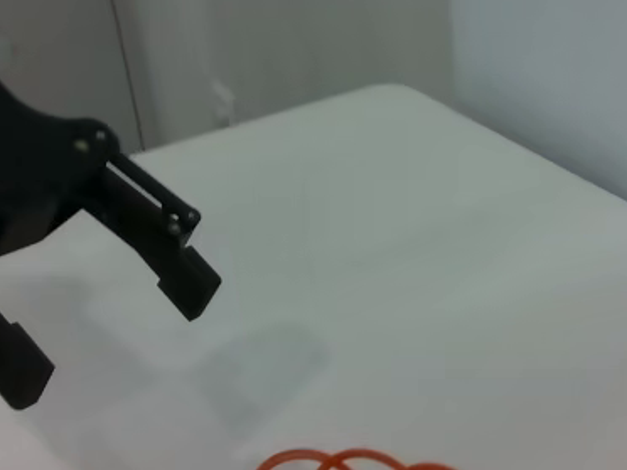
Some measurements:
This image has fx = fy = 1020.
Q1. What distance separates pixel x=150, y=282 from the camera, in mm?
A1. I'd estimate 636 mm.

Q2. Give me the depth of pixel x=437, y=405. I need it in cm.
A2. About 51.4 cm.

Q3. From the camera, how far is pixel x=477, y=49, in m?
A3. It's 0.829 m away.

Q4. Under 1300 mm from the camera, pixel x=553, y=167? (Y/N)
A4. Y

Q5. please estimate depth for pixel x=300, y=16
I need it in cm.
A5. Close to 121.0 cm.

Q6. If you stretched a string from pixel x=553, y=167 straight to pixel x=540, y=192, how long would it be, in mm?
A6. Just about 41 mm.

